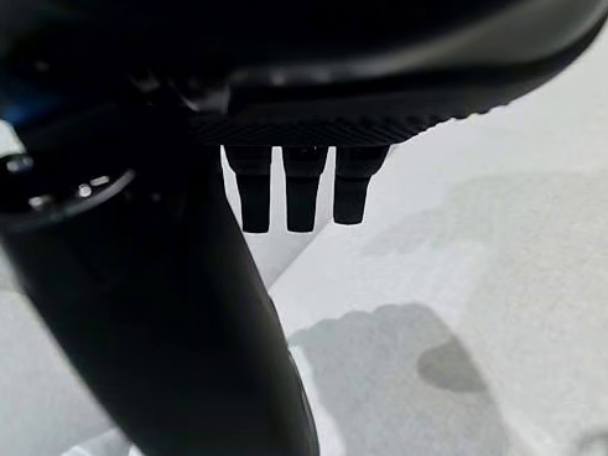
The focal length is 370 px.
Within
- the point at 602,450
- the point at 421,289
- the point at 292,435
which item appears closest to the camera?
the point at 292,435

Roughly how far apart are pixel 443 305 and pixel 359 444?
111 mm

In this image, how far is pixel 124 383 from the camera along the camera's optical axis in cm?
6.9

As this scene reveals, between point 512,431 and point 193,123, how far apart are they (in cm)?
25.1

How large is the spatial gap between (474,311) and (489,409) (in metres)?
0.06

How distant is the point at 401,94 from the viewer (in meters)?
0.06

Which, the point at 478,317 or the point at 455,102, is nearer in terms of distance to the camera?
the point at 455,102

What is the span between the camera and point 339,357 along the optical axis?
11.32 inches

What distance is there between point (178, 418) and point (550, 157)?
330 mm

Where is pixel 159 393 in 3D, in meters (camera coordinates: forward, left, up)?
(0.072, 0.029, -0.033)

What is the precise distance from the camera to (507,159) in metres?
0.33

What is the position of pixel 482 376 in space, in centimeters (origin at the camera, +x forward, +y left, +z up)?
(24.3, -11.0, -9.2)

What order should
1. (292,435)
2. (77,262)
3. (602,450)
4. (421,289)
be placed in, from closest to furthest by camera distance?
(77,262) → (292,435) → (602,450) → (421,289)

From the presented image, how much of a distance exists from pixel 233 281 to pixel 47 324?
0.110 ft

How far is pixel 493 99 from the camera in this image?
7.0cm

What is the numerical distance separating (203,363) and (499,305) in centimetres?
24.3

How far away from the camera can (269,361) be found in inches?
3.28

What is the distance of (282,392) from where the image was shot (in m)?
0.09

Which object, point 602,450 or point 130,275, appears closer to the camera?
point 130,275

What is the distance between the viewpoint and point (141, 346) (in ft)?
0.21

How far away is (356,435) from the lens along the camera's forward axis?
0.25 meters

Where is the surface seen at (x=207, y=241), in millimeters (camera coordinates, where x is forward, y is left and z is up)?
(65, 17, -2)

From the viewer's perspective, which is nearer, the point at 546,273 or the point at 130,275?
the point at 130,275
